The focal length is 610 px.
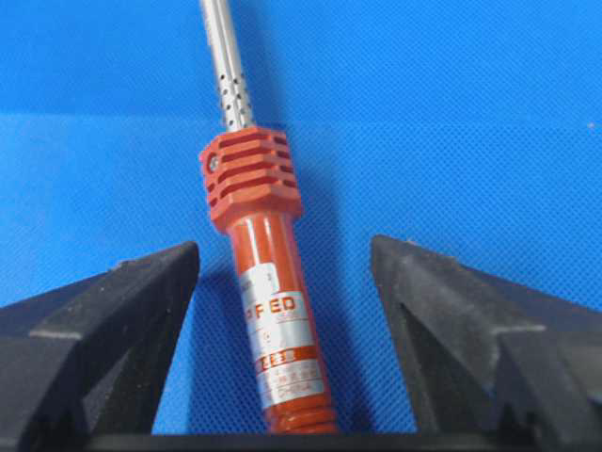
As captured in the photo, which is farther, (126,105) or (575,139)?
(126,105)

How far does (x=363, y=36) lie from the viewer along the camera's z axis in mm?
180

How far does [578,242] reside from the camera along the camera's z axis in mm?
146

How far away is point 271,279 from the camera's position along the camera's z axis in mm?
145

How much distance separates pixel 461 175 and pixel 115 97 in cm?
10.6

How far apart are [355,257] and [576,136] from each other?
65mm

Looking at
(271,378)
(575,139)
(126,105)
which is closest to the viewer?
(271,378)

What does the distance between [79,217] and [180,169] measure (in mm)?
32

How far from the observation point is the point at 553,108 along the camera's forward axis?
161 mm

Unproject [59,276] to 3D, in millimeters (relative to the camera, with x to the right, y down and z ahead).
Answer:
(-66, 12, 170)

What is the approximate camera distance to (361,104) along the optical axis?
172 millimetres

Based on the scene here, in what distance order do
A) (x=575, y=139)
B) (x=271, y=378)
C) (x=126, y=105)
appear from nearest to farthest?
(x=271, y=378)
(x=575, y=139)
(x=126, y=105)

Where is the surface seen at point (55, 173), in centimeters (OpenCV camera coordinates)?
(-7.2, -1.8, 18.1)

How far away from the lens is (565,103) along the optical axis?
161mm

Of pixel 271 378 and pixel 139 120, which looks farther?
pixel 139 120

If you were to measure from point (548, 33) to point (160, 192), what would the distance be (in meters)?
0.117

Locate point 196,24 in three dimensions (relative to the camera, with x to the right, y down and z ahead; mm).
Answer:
(-32, -66, 193)

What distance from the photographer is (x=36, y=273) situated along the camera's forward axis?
17.0cm

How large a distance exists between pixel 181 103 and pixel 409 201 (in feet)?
0.244

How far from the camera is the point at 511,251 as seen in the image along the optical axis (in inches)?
5.82

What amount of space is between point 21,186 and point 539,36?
0.155 m

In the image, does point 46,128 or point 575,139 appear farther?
point 46,128

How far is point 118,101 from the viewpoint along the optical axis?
0.187m
